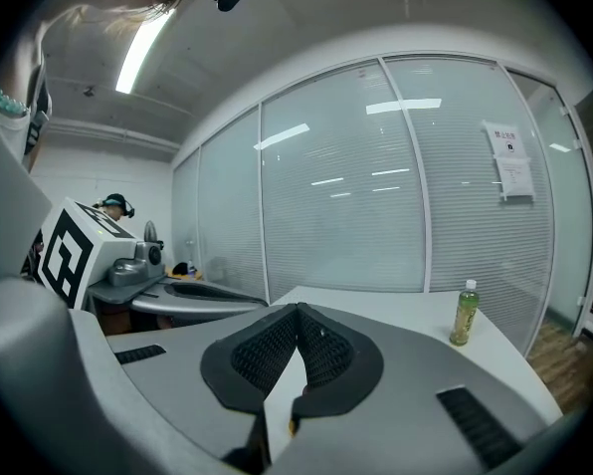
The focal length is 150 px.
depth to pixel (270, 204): 44 inches.
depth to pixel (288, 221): 42 inches.
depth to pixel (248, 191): 48 inches.
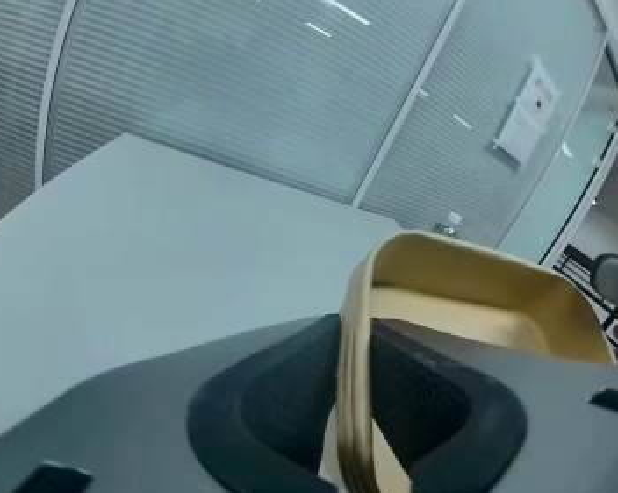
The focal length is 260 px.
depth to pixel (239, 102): 28 inches.
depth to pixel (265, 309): 16 inches.
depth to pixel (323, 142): 33 inches.
